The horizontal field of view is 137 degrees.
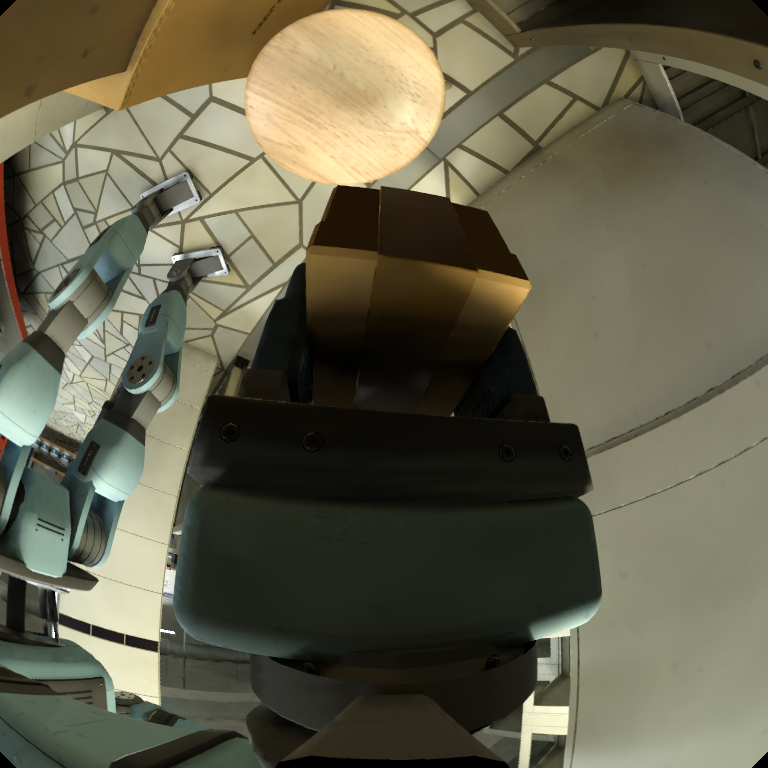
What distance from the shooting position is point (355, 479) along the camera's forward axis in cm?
6.0

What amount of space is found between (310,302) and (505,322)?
0.053 metres

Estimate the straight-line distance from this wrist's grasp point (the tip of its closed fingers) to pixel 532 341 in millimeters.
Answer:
472

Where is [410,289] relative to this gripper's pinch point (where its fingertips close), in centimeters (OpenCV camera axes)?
(0.3, 0.8, -5.3)

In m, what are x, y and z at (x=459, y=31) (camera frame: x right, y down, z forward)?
(0.185, -0.866, 0.423)

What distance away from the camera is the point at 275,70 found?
27.0 centimetres

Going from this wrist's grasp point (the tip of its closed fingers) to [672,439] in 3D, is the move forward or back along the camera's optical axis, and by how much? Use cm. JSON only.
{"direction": "forward", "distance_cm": 15.0}

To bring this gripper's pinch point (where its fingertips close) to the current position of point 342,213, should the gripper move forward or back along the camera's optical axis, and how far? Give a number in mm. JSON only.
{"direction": "back", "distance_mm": 49}

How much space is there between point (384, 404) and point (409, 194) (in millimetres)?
75

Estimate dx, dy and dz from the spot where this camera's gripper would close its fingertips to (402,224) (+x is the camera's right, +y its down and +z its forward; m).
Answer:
(0.002, -0.011, -0.051)

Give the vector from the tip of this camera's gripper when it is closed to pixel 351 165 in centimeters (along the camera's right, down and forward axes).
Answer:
(-5.3, -30.2, 28.1)

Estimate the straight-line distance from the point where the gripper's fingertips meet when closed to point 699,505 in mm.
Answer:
407

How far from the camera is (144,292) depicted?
43.51 inches

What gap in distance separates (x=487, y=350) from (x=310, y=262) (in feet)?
0.186

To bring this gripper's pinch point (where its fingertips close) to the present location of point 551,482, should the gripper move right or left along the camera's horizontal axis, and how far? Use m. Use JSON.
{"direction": "right", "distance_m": 0.036}

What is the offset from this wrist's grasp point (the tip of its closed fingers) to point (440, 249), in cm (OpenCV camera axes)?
(1.0, -0.2, -5.5)

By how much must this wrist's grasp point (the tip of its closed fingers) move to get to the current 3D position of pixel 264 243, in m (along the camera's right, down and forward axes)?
(-0.416, -0.454, 0.854)

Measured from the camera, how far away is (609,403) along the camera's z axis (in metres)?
0.372

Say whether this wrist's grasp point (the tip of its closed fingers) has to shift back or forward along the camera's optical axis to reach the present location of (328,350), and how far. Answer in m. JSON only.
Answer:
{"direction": "back", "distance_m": 0.034}

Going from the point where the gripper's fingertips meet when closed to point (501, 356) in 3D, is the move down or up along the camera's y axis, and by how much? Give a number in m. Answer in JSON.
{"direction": "down", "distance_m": 0.022}
